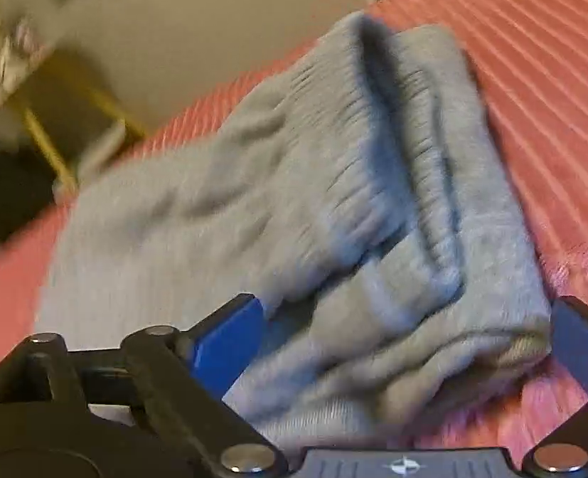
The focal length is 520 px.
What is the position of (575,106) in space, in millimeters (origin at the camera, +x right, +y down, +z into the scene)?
(149, -70, 253)

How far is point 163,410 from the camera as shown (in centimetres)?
7.7

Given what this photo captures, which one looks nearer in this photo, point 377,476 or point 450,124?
point 377,476

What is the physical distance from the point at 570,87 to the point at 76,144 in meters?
2.094

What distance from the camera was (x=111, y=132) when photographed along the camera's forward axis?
6.300 ft

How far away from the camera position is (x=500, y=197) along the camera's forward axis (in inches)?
8.32

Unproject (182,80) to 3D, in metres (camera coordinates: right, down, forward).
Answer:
(-0.437, -0.583, 1.948)

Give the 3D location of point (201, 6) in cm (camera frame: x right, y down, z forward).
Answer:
(-35.6, -80.7, 177.7)

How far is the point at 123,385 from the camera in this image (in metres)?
0.088

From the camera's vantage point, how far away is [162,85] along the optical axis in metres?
1.966

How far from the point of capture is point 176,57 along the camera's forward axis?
1.895m

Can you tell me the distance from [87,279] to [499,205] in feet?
0.771

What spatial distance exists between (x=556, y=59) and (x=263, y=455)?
1.024 ft

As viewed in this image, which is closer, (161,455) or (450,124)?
(161,455)

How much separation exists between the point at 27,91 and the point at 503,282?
7.069 feet

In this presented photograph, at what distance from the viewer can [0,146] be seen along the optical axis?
197.7cm

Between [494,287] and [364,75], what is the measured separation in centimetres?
11.0

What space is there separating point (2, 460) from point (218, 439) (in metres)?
0.030

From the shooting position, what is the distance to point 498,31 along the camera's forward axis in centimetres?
35.2

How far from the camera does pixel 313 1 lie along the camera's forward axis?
174.4cm
